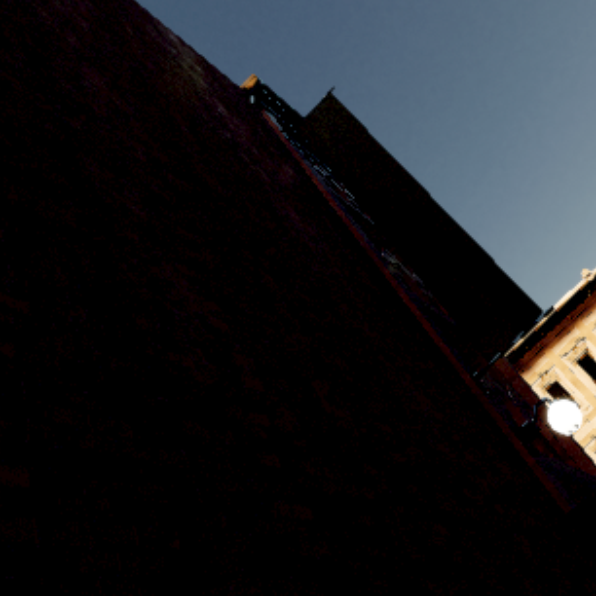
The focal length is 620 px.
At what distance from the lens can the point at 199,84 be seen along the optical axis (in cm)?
773

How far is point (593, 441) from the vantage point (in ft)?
74.7

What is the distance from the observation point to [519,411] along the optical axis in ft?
25.8

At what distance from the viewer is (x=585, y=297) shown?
950 inches

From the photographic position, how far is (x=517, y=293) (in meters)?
6.41

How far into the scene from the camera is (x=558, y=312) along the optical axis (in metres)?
24.3

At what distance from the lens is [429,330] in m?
6.84

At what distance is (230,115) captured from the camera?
25.4 feet

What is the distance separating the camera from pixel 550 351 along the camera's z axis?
965 inches
